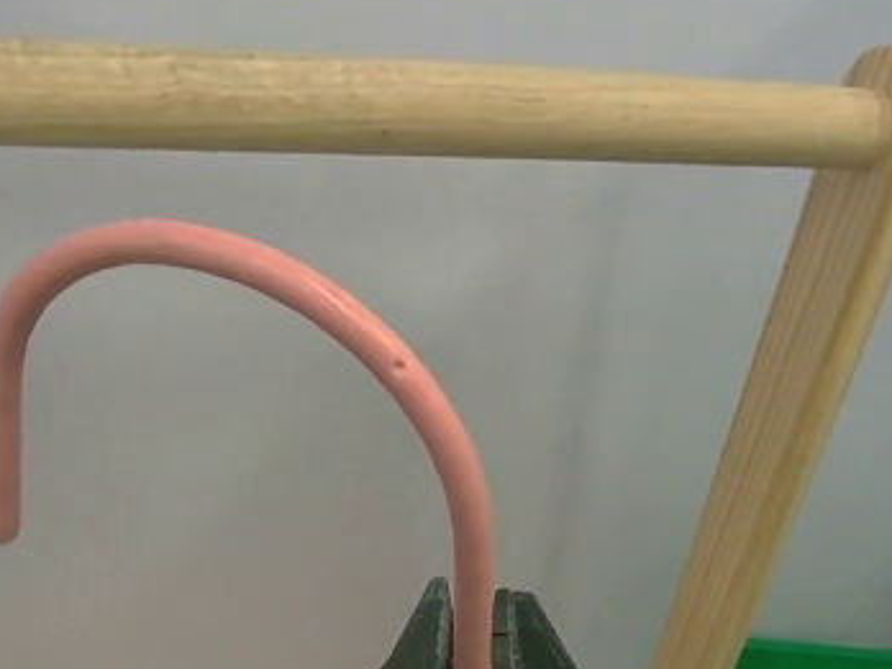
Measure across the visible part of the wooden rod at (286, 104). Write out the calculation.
Actual size ≈ 2.5 cm
Edge pixels: (285, 150), (289, 57)
Apparent size = √((289 - 285)² + (150 - 57)²) = 93 px
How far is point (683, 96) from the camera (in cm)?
31.8
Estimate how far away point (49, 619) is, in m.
0.587
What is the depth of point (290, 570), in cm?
63.2
